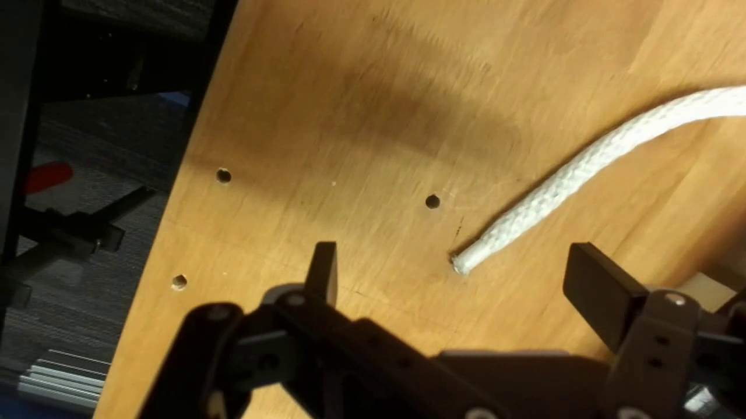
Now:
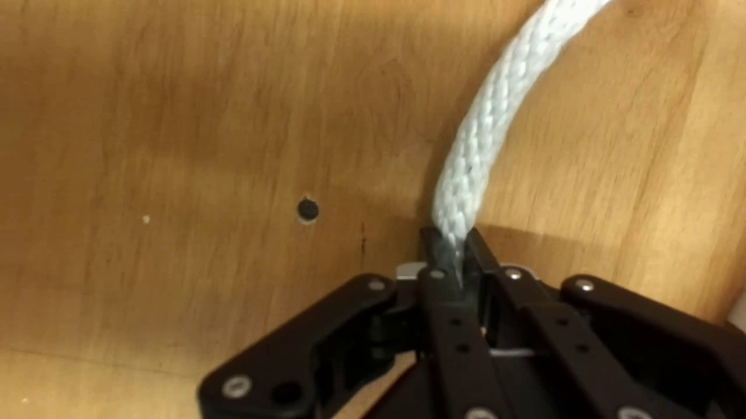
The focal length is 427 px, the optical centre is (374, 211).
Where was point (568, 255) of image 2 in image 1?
hidden
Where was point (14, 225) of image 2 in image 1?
[250, 166]
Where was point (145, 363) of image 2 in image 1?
[305, 267]
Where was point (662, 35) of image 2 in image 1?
[672, 152]
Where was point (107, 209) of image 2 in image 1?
[312, 171]
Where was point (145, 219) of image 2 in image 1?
[333, 183]
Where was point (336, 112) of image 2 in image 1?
[471, 148]
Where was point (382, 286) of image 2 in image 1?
on the gripper
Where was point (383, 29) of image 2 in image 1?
[516, 106]
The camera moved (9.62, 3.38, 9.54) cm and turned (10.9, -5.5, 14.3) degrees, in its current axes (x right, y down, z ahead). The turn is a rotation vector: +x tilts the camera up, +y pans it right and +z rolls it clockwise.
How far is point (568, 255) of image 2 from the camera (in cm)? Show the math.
Same point in image 1: hidden, so can't triangulate
Estimated depth ≈ 18.4 cm
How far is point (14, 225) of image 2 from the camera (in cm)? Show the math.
Same point in image 1: (250, 166)
Lens distortion: small
With the camera's turn undone = (250, 166) rotated by (-10.9, 5.5, -14.3) degrees = (296, 273)
Shift in x = 296 - 14 = 282 px
Pixels from centre = 296 - 374 = -78 px
Depth = (focal length × move right - pixels from centre × move ahead) / shift = (427 × 9.62 - (-78) × 9.54) / 282 = (4107.74 - (-744.12)) / 282 = 4851.86 / 282 = 17.2 cm
